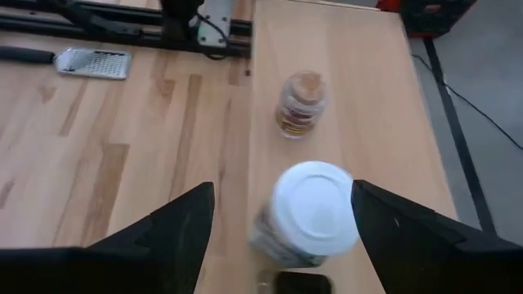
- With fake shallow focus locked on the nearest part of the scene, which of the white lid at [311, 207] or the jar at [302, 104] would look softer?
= the jar
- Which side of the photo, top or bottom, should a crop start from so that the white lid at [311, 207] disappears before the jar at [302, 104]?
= bottom
